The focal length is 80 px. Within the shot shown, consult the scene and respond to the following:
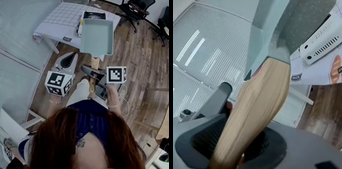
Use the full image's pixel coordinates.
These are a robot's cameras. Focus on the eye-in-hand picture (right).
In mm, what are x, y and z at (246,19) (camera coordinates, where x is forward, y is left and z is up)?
(968, 110, 940)

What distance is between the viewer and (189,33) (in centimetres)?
73.2

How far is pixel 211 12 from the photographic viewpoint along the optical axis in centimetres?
83.3

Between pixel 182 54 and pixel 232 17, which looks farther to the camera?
pixel 232 17

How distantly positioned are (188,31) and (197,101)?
97.8 cm

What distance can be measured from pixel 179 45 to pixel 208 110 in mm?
1241

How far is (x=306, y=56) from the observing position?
38.3cm

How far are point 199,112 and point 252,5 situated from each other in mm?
1634

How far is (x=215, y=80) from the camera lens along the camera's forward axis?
0.828 meters

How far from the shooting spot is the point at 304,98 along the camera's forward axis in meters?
1.042

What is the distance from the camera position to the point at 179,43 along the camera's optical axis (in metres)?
0.686

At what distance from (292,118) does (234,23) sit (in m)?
1.568

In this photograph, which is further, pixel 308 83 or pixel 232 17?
pixel 232 17

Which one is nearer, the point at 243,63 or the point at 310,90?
the point at 243,63

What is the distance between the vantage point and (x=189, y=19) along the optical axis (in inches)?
28.57

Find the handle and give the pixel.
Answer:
[251,113]

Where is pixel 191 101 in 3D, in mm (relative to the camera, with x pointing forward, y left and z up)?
(724, 736, -221)

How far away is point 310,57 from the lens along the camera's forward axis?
1.244 ft
